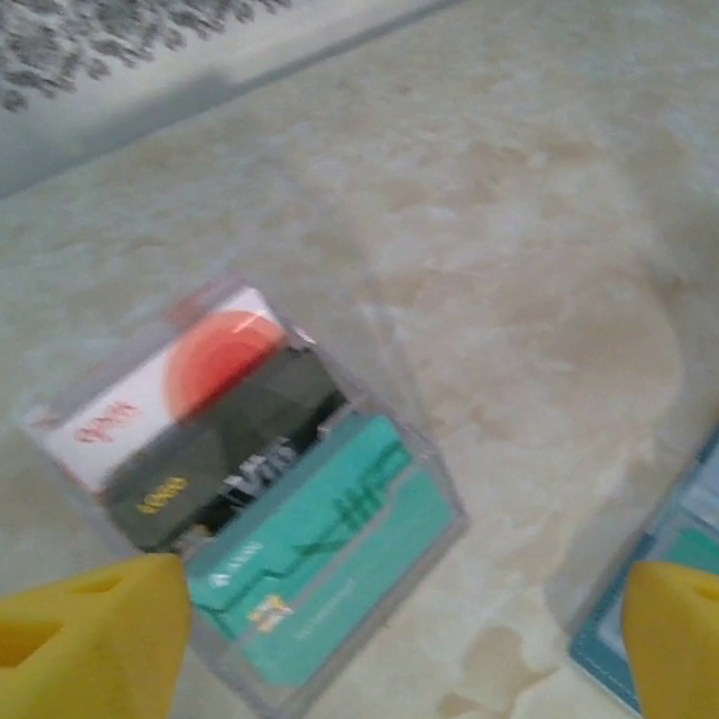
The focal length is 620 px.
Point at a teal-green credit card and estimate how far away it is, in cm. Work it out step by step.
Position in the image: (304, 564)
Edges: (231, 636), (419, 463)
Span in the image = √((419 - 231)² + (636 - 463)²) = 255 px
Real span ≈ 8.6 cm
Distance from the camera = focal length × real span / span in the image = 620 × 8.6 / 255 = 20.9 cm
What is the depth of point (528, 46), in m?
0.491
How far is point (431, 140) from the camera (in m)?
0.421
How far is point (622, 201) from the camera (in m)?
0.368
